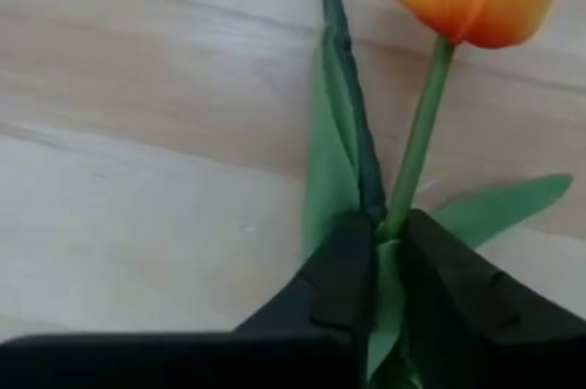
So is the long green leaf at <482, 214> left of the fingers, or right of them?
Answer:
right
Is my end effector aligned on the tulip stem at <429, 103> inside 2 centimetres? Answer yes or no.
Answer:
no
